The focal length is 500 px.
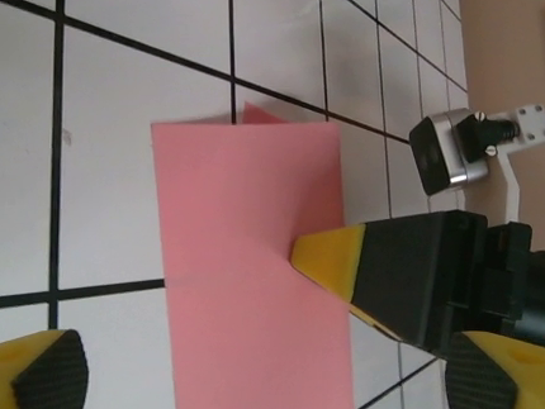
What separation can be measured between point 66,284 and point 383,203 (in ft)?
0.933

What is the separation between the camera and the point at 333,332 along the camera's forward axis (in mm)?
262

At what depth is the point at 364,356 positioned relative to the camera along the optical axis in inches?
14.21

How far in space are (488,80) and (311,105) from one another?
20.17 inches

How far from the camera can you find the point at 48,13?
174 mm

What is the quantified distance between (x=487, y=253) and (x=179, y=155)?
0.144 m

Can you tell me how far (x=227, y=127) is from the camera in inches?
9.76

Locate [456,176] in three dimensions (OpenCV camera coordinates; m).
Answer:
(0.095, -0.015, 0.262)

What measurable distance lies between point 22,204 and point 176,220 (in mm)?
70

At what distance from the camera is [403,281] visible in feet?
0.715

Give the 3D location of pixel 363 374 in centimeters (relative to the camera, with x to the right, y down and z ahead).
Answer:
(6.3, 11.7, 35.7)

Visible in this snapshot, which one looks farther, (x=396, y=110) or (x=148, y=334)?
(x=396, y=110)

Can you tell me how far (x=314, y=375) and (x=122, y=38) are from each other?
7.07 inches

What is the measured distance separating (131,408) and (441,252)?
0.140m

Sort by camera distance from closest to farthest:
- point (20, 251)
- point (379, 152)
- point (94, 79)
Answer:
1. point (20, 251)
2. point (94, 79)
3. point (379, 152)

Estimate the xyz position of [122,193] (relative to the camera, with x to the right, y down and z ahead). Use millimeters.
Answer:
(-59, -5, 197)

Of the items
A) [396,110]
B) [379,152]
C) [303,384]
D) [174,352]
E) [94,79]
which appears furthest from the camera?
[396,110]

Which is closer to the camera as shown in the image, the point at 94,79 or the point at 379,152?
the point at 94,79

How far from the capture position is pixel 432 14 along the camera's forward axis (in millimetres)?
568

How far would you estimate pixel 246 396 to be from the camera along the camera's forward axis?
232mm

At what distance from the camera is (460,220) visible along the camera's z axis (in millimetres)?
223

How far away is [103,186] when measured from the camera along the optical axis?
19.0cm

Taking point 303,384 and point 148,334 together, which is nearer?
point 148,334
